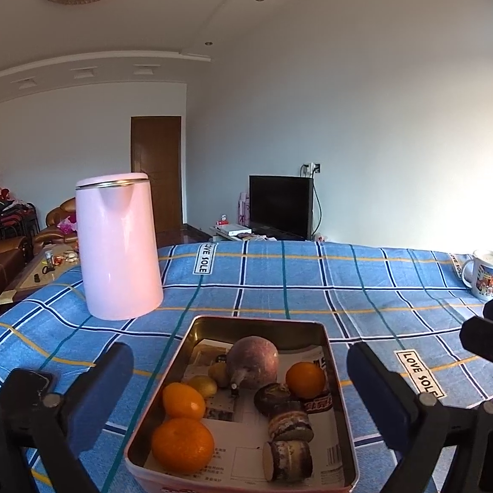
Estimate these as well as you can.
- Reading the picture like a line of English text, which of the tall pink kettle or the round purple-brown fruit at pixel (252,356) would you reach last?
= the round purple-brown fruit
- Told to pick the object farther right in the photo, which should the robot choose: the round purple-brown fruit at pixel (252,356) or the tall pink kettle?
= the round purple-brown fruit
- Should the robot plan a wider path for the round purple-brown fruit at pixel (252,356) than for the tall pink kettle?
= no
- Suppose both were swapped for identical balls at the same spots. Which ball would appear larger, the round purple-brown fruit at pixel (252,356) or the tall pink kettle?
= the round purple-brown fruit
